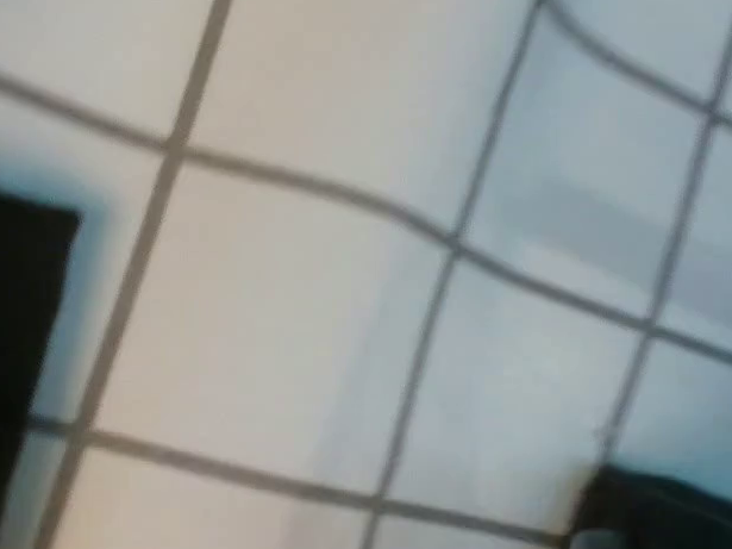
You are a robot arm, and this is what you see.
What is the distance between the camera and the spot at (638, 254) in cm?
17.2 cm

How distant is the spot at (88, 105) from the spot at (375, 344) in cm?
4.9 cm

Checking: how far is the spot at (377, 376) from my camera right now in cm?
15.2 cm

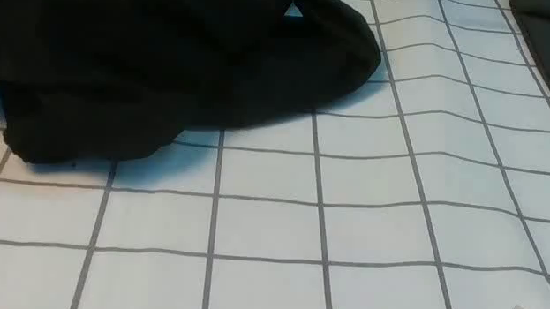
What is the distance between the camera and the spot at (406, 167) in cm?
39.1 cm

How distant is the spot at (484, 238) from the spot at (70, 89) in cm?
19.2 cm

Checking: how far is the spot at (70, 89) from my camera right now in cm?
34.7 cm

